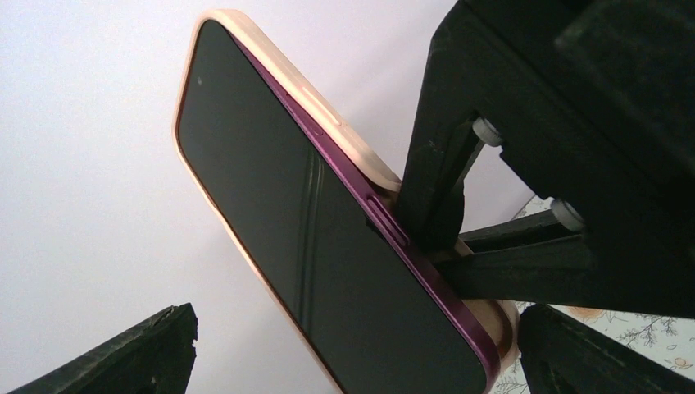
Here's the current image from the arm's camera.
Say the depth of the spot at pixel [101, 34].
12.2 in.
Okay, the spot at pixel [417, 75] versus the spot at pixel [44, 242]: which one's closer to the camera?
The spot at pixel [44, 242].
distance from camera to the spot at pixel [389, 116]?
16.8 in.
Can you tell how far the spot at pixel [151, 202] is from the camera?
13.8 in.
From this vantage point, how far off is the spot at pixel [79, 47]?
12.0 in.
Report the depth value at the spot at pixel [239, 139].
5.0 in.
